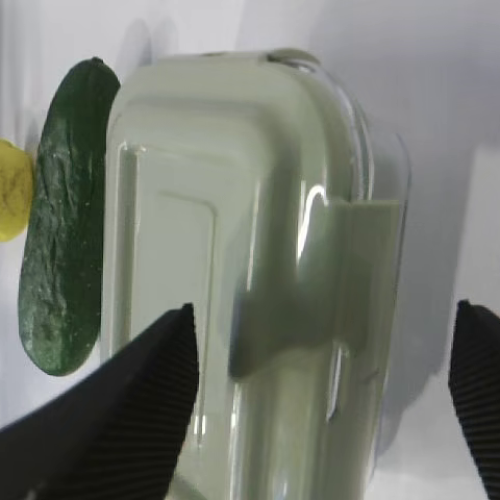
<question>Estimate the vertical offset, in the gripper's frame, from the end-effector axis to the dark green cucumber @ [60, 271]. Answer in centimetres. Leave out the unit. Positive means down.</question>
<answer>5.4</answer>
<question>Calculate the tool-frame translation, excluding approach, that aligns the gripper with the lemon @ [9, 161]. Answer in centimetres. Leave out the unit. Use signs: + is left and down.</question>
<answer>[20.2, 2.7]</answer>
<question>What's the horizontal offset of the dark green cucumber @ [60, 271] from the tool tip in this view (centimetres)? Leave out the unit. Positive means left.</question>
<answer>13.0</answer>
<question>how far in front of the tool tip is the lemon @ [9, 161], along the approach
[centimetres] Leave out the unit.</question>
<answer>23.6</answer>
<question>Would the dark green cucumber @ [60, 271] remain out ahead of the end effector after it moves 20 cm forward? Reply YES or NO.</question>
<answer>NO</answer>
